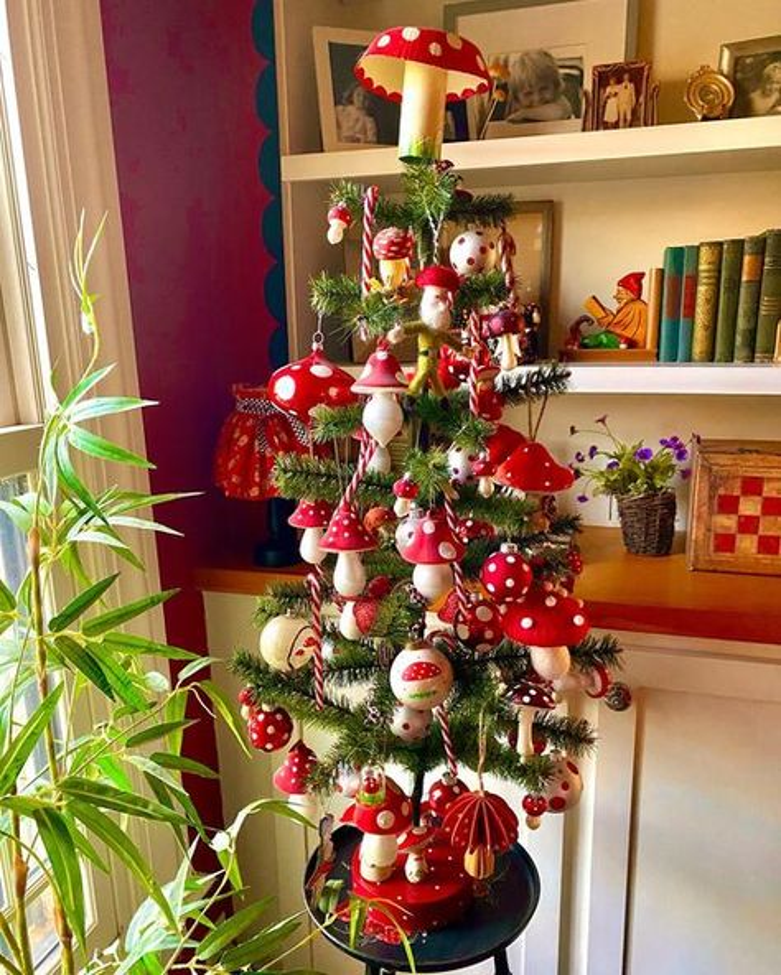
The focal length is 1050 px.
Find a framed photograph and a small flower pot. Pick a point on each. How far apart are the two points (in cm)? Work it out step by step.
Framed photograph: pixel (350, 94), depth ≈ 170.8 cm
Small flower pot: pixel (648, 522), depth ≈ 166.5 cm
Offset across the image ≈ 84.5 cm
Depth offset = 170.8 - 166.5 = 4.3 cm
Distance = √(offset across the image² + depth offset²) = √(84.5² + 4.3²) = 84.6 cm
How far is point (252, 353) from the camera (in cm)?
180.8
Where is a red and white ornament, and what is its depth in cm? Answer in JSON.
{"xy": [420, 676], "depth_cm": 112.2}
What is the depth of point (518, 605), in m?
1.130
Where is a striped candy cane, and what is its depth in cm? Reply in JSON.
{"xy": [318, 633], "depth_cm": 123.7}
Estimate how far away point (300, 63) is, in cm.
170.3
